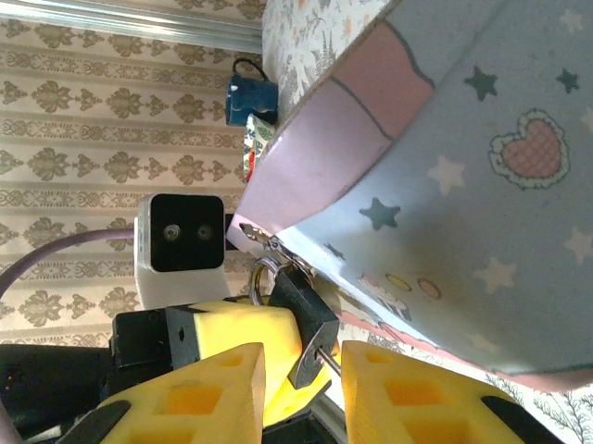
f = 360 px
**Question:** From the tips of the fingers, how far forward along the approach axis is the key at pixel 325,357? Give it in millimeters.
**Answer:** 23

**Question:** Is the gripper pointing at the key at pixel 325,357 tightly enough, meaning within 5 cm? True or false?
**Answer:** True

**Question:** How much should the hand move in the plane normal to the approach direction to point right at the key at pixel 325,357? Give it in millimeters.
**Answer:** 8 right, 23 down

